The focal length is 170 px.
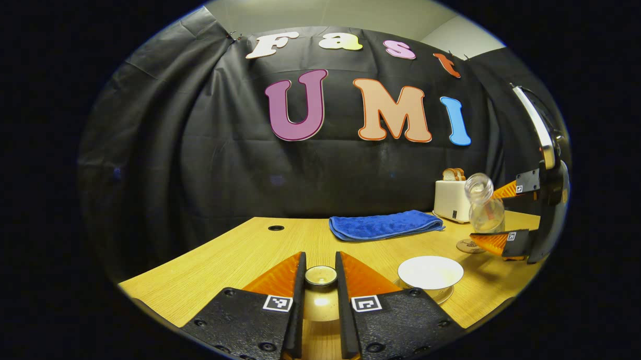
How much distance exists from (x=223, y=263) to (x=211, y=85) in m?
0.710

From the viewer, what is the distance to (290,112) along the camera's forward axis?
59.4 cm

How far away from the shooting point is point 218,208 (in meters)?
0.534

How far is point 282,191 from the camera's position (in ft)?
2.148

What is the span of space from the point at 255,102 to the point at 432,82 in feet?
2.782

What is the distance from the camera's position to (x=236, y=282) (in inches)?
7.22

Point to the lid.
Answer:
[321, 276]

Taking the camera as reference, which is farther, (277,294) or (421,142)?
(421,142)

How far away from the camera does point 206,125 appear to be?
1.570 feet

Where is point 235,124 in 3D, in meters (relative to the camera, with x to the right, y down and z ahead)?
(-0.344, -0.254, 0.584)

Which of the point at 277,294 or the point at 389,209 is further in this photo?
the point at 389,209

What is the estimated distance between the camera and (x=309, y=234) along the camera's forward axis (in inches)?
18.31

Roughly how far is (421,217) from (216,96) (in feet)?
2.989

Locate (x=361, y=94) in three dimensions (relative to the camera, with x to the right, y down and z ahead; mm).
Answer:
(165, -393, 582)

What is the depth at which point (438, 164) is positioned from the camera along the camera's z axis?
575mm

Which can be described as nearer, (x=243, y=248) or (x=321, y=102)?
(x=243, y=248)

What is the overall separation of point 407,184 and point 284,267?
618mm

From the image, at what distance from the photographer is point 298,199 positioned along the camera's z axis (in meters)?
0.659
